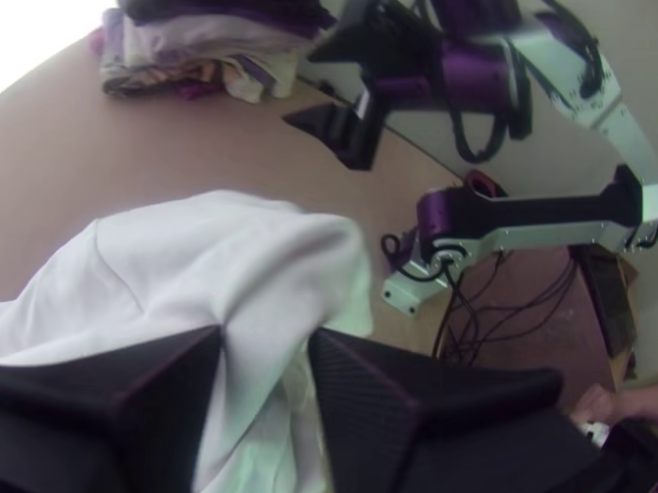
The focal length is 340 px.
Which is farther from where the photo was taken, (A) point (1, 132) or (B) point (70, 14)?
(B) point (70, 14)

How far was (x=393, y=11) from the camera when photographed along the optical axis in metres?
0.17

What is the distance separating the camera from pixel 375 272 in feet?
1.37

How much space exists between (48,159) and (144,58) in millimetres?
186

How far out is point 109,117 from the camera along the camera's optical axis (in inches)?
14.17

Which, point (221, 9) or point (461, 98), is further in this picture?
point (221, 9)

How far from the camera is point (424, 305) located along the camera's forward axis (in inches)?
16.77

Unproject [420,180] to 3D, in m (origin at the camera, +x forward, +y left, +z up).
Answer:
(0.541, -0.154, 0.107)

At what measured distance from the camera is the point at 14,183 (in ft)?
0.87

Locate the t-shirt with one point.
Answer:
(207, 260)

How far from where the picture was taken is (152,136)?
0.37 m

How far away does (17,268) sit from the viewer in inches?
9.23

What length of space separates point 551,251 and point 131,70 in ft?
2.76

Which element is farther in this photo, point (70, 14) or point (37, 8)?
point (70, 14)

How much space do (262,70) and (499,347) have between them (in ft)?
2.56

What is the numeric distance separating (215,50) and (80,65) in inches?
9.55

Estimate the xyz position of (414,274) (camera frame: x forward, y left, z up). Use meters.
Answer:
(0.383, -0.099, -0.032)

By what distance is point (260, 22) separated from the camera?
0.39 metres
